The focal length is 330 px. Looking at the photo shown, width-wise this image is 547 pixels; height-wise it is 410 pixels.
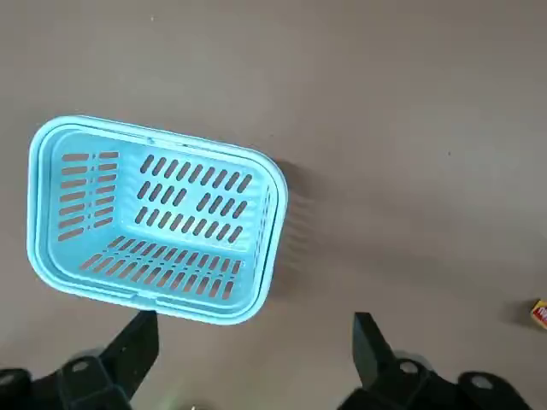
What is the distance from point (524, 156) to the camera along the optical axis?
0.549m

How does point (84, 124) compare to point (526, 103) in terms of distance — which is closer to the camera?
point (84, 124)

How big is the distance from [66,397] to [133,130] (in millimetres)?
364

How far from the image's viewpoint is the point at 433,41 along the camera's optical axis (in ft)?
1.701

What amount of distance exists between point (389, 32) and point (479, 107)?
7.47 inches

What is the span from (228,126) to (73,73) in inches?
10.94

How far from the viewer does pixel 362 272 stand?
1.990ft

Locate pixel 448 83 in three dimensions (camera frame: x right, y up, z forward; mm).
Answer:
(279, 204, 530)

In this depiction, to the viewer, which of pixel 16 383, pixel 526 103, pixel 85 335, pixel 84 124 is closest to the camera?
pixel 16 383

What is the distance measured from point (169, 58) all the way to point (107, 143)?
17.3cm

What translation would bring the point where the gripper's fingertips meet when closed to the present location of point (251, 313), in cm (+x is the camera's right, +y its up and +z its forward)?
(-2.3, -8.6, 28.3)

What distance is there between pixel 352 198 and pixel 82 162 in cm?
42.9

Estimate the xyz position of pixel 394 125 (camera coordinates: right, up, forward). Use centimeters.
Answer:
(19.8, 14.1, 54.9)

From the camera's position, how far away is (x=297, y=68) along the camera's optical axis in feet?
1.762

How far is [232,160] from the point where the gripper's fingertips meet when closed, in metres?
0.275

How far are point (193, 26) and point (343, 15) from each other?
0.783 feet

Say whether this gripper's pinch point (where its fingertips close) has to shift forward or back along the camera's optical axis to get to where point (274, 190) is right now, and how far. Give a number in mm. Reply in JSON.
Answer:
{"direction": "forward", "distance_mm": 252}

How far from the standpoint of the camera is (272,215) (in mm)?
416

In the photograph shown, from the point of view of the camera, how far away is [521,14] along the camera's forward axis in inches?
19.87

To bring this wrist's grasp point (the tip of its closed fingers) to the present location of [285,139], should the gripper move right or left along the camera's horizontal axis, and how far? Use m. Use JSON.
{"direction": "right", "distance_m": 0.027}

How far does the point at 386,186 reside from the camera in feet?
1.874

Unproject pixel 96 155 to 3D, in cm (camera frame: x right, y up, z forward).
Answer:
(-27.3, 8.2, 50.4)

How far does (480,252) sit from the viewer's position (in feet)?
1.929

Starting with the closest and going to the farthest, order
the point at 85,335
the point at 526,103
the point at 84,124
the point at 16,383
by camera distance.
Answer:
the point at 16,383, the point at 84,124, the point at 526,103, the point at 85,335

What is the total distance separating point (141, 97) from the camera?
55.9 cm

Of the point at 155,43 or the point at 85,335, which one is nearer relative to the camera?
the point at 155,43

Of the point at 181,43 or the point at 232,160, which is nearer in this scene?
the point at 232,160
